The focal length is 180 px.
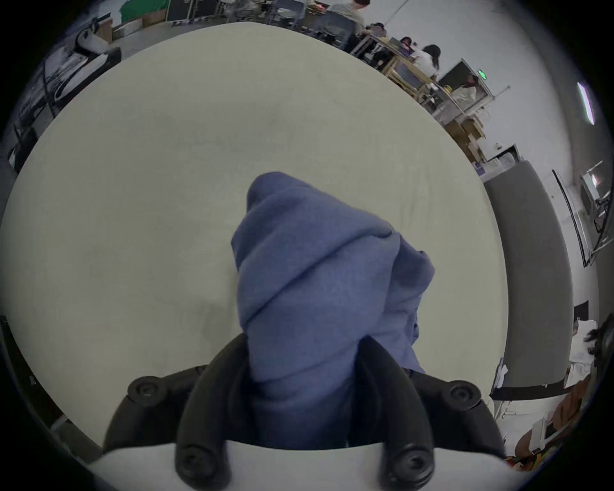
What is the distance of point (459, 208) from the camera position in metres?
0.385

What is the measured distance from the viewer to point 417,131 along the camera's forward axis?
0.424 meters

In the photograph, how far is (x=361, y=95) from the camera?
344 millimetres

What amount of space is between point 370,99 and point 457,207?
37.6 cm

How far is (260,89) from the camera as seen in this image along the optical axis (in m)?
0.242

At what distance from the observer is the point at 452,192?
1.284 feet

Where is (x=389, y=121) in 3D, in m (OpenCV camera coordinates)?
(0.200, -0.307, 0.347)

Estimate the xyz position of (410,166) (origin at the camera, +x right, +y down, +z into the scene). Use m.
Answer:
(0.211, -0.165, 0.310)

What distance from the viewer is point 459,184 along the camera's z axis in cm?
46.8

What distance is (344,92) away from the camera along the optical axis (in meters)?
0.312

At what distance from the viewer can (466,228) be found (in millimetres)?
373

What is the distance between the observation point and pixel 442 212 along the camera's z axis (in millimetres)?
318

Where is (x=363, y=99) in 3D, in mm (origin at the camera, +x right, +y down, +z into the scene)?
(137, -359, 336)
